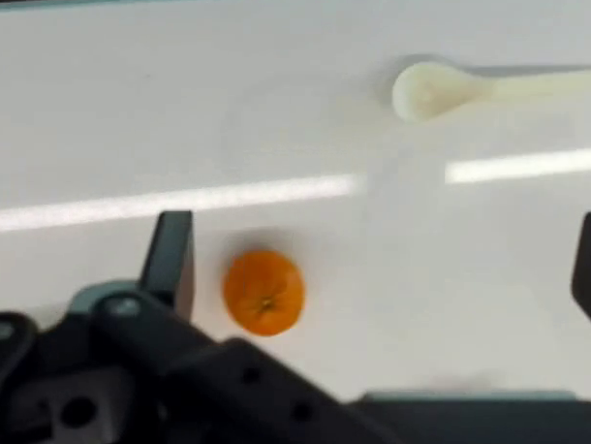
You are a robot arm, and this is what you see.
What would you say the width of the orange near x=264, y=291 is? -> Roughly 53 millimeters
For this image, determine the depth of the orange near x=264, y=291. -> Roughly 439 millimeters
